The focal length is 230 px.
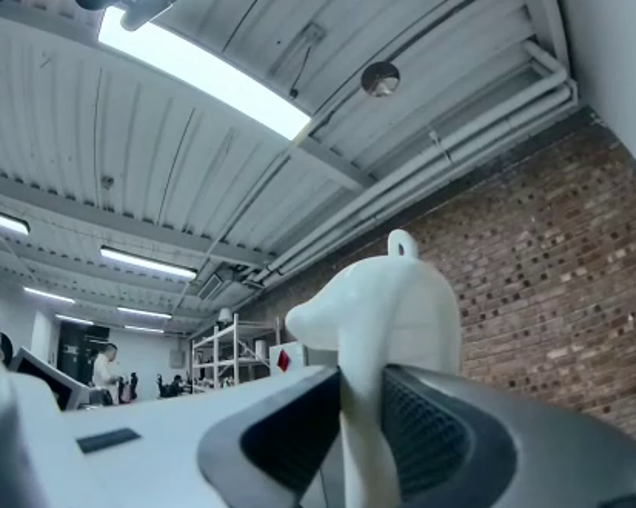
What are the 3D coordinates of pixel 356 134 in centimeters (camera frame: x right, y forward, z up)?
(27.3, 164.6, 92.2)

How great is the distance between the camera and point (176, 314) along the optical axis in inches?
172.82

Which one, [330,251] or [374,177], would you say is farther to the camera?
[330,251]

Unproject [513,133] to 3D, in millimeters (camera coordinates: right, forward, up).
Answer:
(1279, 1104, 831)

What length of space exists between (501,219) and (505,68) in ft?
3.620

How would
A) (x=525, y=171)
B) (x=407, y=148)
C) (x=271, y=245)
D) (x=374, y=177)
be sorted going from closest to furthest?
(x=525, y=171)
(x=407, y=148)
(x=374, y=177)
(x=271, y=245)

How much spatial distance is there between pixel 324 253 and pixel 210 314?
3.378 m

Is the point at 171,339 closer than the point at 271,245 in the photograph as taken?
No

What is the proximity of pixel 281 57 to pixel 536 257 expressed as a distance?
194.9 cm

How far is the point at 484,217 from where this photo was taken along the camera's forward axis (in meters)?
1.350

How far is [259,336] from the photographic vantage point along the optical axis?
3230 millimetres

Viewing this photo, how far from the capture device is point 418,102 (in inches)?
53.70

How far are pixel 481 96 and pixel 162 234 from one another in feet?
10.833

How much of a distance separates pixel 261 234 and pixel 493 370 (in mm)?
2668

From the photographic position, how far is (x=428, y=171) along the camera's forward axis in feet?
4.841

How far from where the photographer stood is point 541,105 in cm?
86.2

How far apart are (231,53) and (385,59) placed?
906 millimetres

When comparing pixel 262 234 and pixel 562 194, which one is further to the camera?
pixel 262 234

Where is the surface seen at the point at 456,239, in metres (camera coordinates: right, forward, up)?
(1.005, 1.495, 0.106)

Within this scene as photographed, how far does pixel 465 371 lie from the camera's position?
48.27 inches

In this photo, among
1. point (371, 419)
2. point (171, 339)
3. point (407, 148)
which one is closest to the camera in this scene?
point (371, 419)

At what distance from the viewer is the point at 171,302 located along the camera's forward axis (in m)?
4.345

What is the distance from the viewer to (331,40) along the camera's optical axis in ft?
3.384
